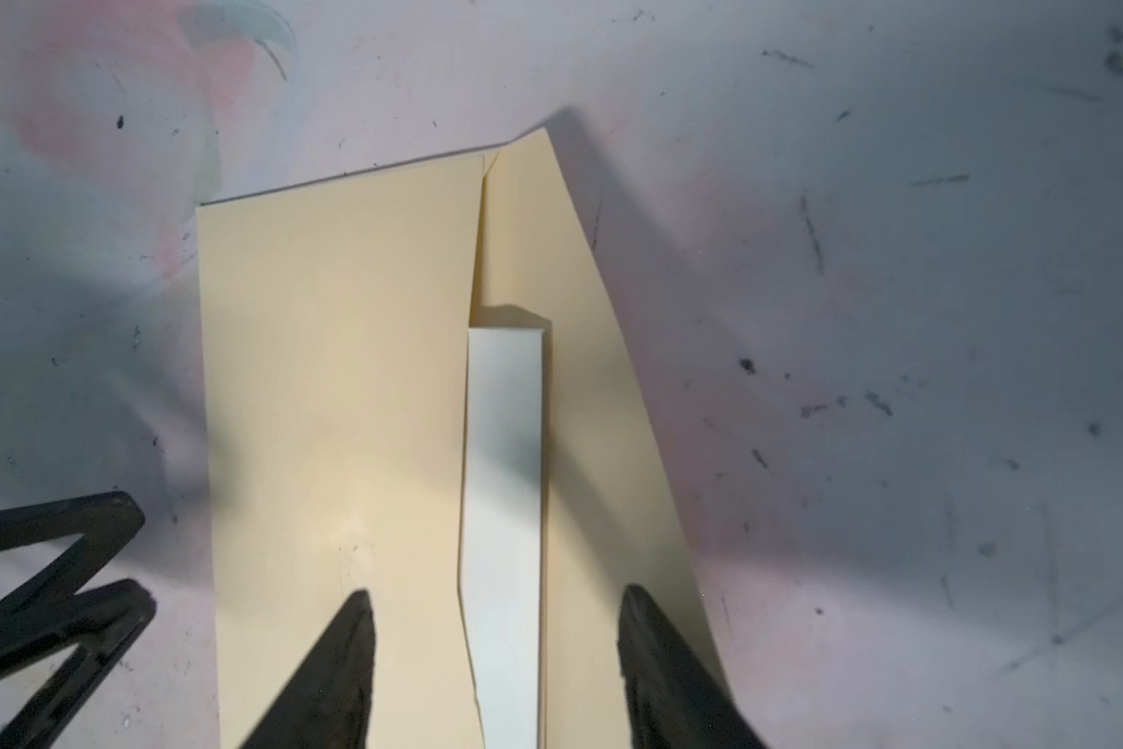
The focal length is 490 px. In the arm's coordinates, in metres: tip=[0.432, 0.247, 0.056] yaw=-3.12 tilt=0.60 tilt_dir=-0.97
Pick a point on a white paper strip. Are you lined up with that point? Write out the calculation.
White paper strip: at (505, 481)
Going straight down, the gripper lands at: (533, 546)
Gap right in the image ~ -0.008 m
Gap up in the image ~ 0.015 m
Image right, in the arm's axes = (cos(yaw), sin(yaw)) = (cos(-3.12), sin(-3.12)) = (-1.000, -0.022)
Image up, in the arm's axes = (-sin(yaw), cos(yaw)) = (0.022, -1.000)
Move = gap right * image right + gap up * image up = -0.008 * (-1.000, -0.022) + 0.015 * (0.022, -1.000) = (0.008, -0.015) m
Target = tip + move = (0.432, 0.247) + (0.008, -0.015) = (0.440, 0.232) m
Length of the move = sqrt(0.008**2 + (-0.015)**2) = 0.017 m
Lined up (within 0.02 m)? 0.017 < 0.02, so yes
